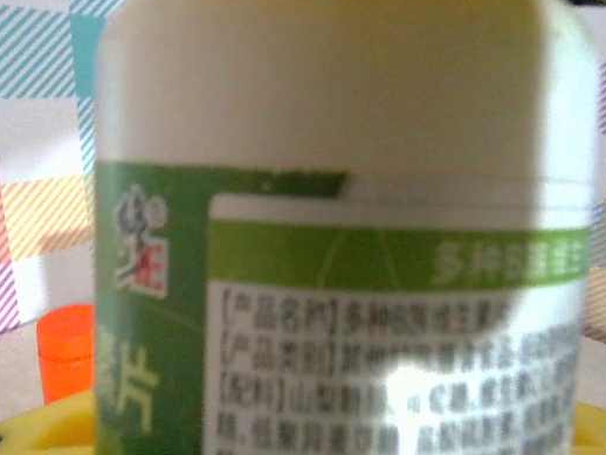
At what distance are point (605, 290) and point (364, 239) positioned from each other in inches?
27.92

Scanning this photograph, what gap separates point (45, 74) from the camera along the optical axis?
48.0 centimetres

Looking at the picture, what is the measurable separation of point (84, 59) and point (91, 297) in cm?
29.1

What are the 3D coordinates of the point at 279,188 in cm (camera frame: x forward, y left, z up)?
(4.2, 0.2, 0.3)

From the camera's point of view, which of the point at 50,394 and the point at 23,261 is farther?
the point at 23,261

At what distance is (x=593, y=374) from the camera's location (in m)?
0.515

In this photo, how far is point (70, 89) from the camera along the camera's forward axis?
1.655ft

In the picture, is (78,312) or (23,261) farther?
(23,261)

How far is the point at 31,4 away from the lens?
45.4cm

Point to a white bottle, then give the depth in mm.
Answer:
[337,165], 41 mm

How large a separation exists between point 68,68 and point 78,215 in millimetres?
169

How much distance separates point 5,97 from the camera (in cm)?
45.8

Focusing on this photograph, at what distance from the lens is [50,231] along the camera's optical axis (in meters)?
0.529

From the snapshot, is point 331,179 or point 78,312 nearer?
point 331,179

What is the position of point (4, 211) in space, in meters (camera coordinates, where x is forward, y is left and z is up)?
(0.484, 0.316, 0.017)

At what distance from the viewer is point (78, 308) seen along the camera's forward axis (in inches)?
14.52

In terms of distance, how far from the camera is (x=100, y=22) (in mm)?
511
